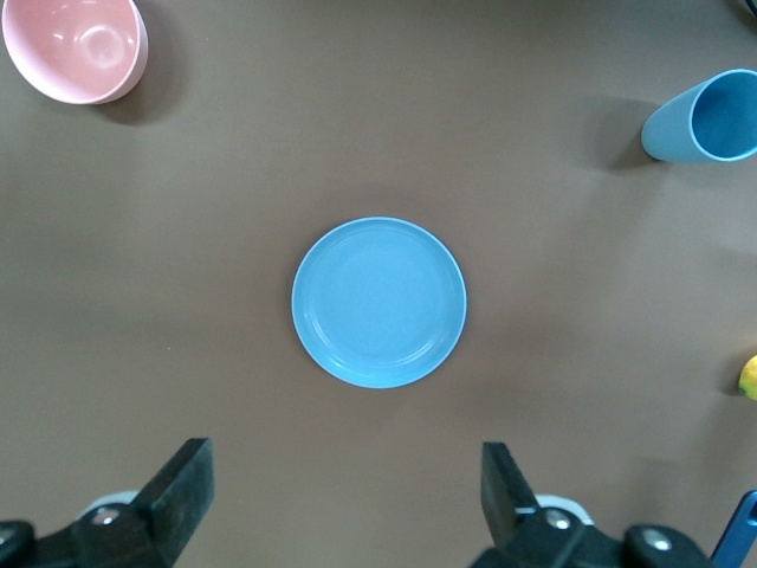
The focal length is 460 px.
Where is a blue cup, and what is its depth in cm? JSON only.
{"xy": [705, 124], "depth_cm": 47.5}
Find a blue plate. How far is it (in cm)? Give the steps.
Pixel: (380, 289)
Opposite edges: (292, 302), (465, 302)
Span in pixels = 465 - 292 = 173 px
Actual span ≈ 19.9 cm
Depth = focal length * actual span / span in pixels = 460 * 19.9 / 173 = 52.9 cm
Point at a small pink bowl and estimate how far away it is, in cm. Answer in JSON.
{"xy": [79, 50], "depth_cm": 49.0}
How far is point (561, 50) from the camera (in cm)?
49.1
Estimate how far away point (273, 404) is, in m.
0.57
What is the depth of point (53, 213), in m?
0.53
